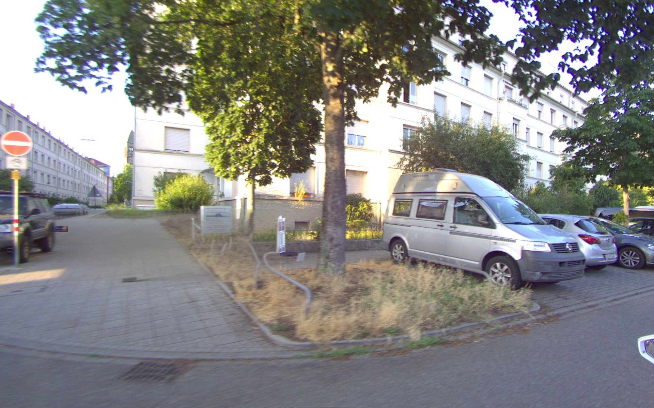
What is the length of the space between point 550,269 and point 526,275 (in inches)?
16.1

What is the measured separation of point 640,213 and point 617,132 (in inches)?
170

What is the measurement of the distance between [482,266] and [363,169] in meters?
15.3

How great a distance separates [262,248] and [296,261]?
104cm

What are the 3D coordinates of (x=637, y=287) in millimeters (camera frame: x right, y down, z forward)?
(6382, 1620, 6957)

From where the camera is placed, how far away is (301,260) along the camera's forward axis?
27.7 feet

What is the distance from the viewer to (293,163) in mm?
13665

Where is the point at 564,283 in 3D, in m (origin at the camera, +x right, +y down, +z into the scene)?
(4.90, 1.54, 7.00)

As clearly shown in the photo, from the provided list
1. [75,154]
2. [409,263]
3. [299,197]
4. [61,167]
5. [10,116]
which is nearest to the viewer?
[409,263]

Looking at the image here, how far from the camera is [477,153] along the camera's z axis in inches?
631

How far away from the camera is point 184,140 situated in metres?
23.7

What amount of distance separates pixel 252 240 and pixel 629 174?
13700 mm

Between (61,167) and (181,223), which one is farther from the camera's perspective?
(61,167)

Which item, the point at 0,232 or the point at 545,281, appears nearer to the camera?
the point at 545,281

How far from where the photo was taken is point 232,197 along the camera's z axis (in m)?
19.6

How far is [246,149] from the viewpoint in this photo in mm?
11940

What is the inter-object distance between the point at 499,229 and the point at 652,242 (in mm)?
6416

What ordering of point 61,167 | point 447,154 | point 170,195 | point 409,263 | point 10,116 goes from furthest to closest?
point 61,167, point 10,116, point 447,154, point 170,195, point 409,263

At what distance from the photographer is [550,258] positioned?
607cm

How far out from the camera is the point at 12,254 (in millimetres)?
8962

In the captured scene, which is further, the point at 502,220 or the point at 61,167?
the point at 61,167

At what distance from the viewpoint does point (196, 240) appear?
365 inches

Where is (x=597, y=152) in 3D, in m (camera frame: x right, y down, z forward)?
(10.62, -2.05, 13.28)
